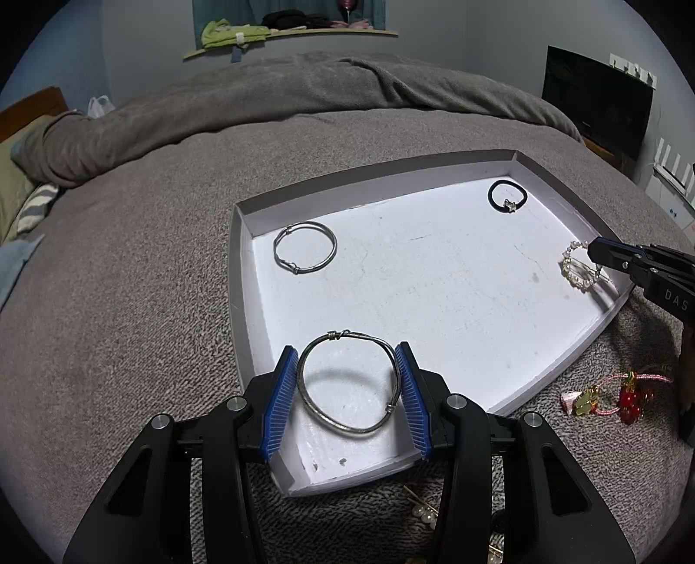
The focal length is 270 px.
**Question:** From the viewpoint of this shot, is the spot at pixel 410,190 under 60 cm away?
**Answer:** Yes.

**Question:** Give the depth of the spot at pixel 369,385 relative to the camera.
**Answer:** 13 cm.

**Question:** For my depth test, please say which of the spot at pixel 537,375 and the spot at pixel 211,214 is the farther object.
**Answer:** The spot at pixel 211,214.

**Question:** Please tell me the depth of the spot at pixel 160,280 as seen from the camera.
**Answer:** 18 cm.

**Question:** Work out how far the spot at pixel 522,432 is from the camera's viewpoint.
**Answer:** 6 cm.

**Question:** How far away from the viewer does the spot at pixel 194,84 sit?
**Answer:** 60 cm.

